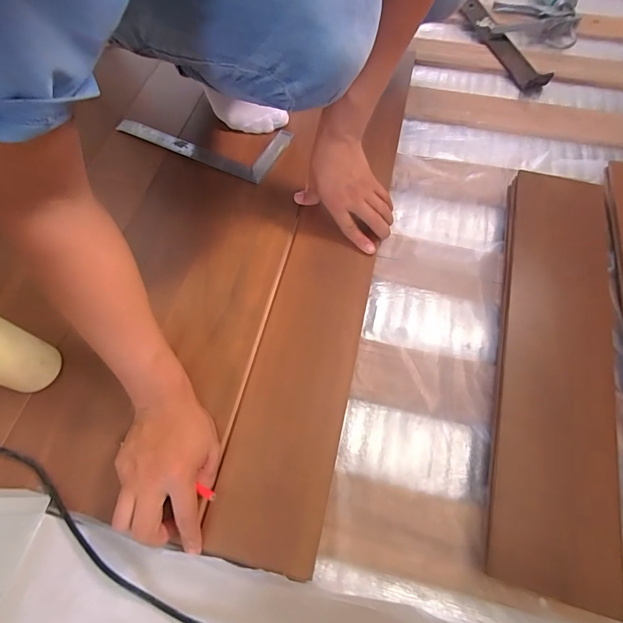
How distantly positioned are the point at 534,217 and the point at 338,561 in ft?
1.73

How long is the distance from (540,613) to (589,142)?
2.357 feet

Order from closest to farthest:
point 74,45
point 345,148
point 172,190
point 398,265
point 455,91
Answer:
point 74,45 → point 345,148 → point 398,265 → point 172,190 → point 455,91

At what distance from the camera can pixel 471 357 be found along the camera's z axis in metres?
0.48

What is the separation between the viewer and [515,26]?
30.51 inches

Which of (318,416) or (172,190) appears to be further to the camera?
(172,190)

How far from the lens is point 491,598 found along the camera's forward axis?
36.7 centimetres

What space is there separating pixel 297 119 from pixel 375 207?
0.25 metres

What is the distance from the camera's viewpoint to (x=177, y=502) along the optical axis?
0.35m

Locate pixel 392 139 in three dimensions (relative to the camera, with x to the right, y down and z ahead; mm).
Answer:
(137, -293, 625)

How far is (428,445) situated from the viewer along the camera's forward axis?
434mm

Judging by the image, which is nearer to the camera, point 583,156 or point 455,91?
point 583,156

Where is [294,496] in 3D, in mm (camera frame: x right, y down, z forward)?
(-19, 202, 403)

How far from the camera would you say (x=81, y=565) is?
0.37 metres

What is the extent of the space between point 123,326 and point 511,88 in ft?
2.64

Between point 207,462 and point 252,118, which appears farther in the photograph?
point 252,118

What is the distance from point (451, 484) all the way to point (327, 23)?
47.0 cm

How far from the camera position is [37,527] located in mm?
385

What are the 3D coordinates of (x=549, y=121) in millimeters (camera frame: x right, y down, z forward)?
(433, -345, 670)

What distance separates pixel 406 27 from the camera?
16.00 inches

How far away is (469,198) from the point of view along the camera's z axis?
58.8 centimetres

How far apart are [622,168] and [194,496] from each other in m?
0.74

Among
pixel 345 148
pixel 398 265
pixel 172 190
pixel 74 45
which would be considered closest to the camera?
pixel 74 45
